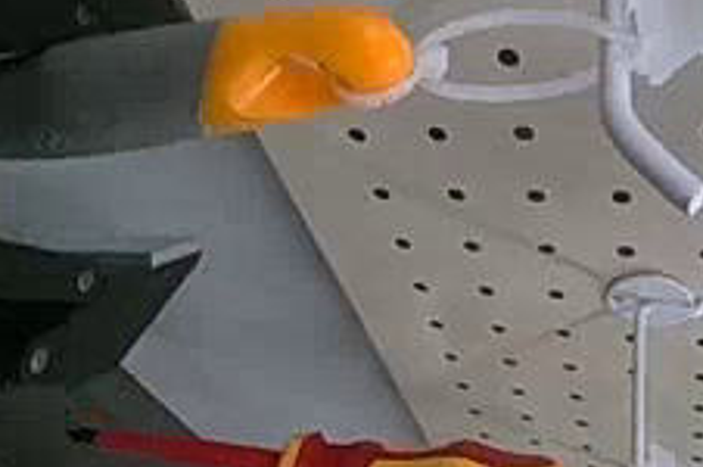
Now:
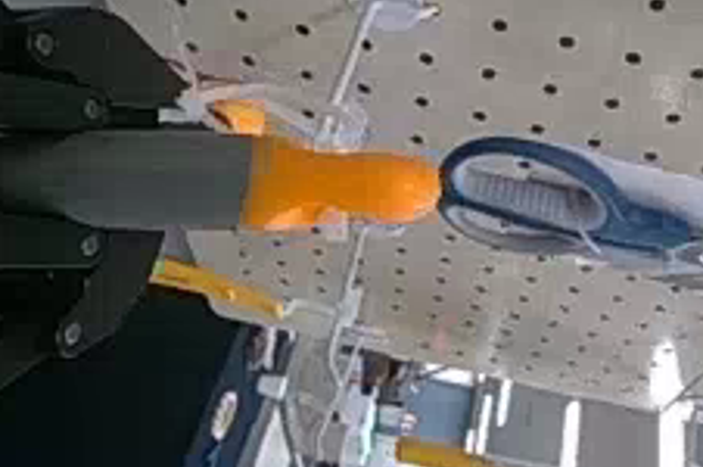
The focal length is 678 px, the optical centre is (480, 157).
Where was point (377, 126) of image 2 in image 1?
[654, 401]
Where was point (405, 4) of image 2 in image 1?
[677, 305]
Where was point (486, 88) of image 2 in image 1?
out of view
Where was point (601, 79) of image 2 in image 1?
out of view
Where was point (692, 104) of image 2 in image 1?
out of view
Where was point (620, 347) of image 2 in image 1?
out of view
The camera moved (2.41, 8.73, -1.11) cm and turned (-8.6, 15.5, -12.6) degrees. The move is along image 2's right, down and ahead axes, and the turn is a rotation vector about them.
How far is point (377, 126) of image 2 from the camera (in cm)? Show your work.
Same point in image 1: (654, 401)
Lens distortion: small
Corrected for the turn = (654, 401) rotated by (8.6, -15.5, 12.6) degrees = (422, 298)
Disparity in y = 298 - 126 = 172 px
Pixels from centre = 298 - 157 = 141 px
Depth = (focal length * move down - pixels from centre * move ahead) / disparity = (678 * 8.73 - 141 * (-1.11)) / 172 = (5918.94 - (-156.51)) / 172 = 6075.45 / 172 = 35.3 cm
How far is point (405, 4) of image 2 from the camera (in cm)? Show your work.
Same point in image 1: (677, 305)
Lens distortion: small
Corrected for the turn = (677, 305) rotated by (8.6, -15.5, 12.6) degrees = (463, 215)
Disparity in y = 215 - 4 = 211 px
Pixels from centre = 215 - 157 = 58 px
Depth = (focal length * move down - pixels from centre * move ahead) / disparity = (678 * 8.73 - 58 * (-1.11)) / 211 = (5918.94 - (-64.38)) / 211 = 5983.32 / 211 = 28.4 cm
